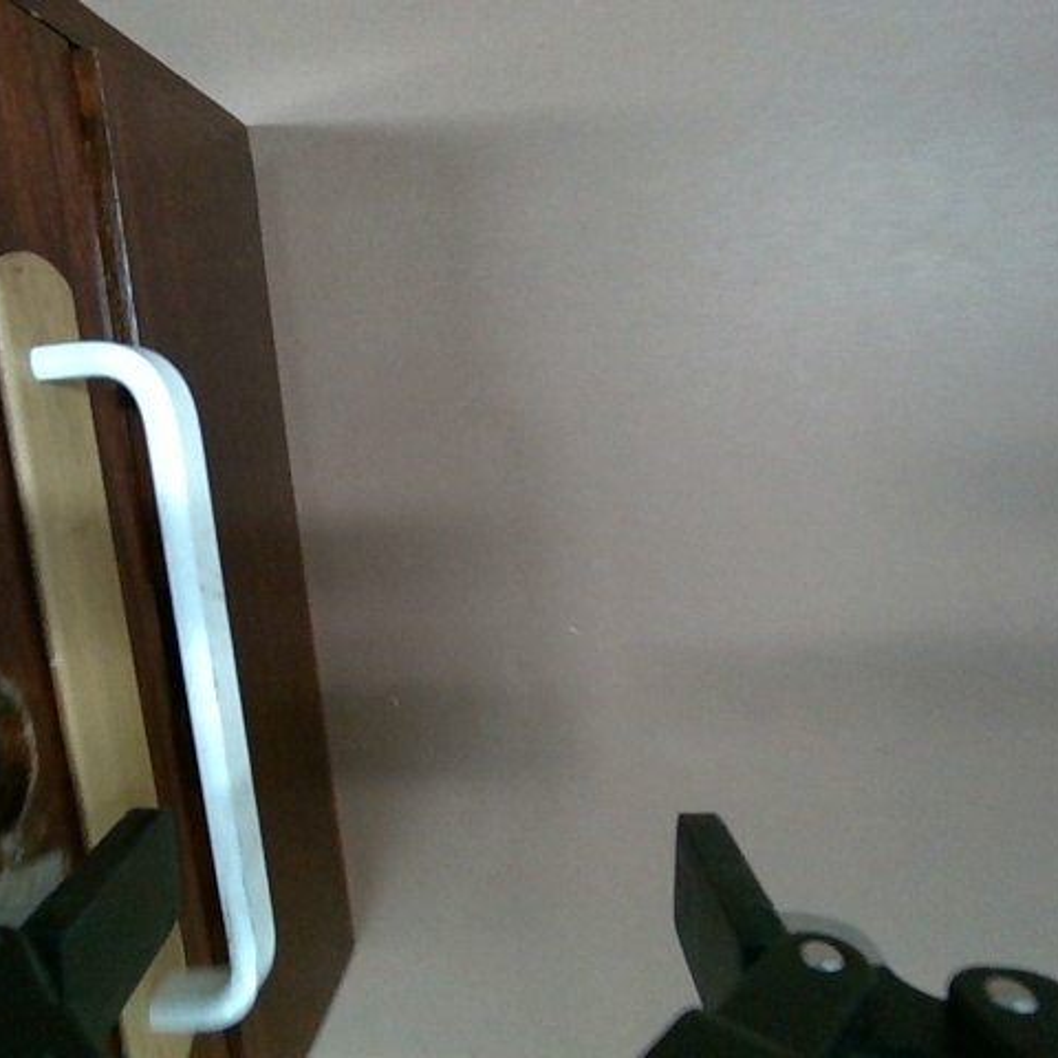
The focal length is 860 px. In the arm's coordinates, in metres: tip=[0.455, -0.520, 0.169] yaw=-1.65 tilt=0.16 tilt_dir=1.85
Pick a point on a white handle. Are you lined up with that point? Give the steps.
White handle: at (197, 662)
Spot straight below the gripper: (520, 630)
Error right in the image ≈ -0.057 m
Error up in the image ≈ 0.032 m, after correcting for the viewing angle (in raw pixels, the point is below the landing spot)
Image right, in the arm's axes = (cos(yaw), sin(yaw)) = (cos(-1.65), sin(-1.65)) = (-0.079, -0.997)
Image up, in the arm's axes = (-sin(yaw), cos(yaw)) = (0.997, -0.079)
Move = error right · image right + error up · image up = -0.057 · (-0.079, -0.997) + 0.032 · (0.997, -0.079) = (0.036, 0.054) m
New position = tip + move = (0.455, -0.520) + (0.036, 0.054) = (0.491, -0.466) m
Distance to move = √(0.036² + 0.054²) = 0.065 m
Lined up (within 0.02 m)? 0.065 ≥ 0.02, so no
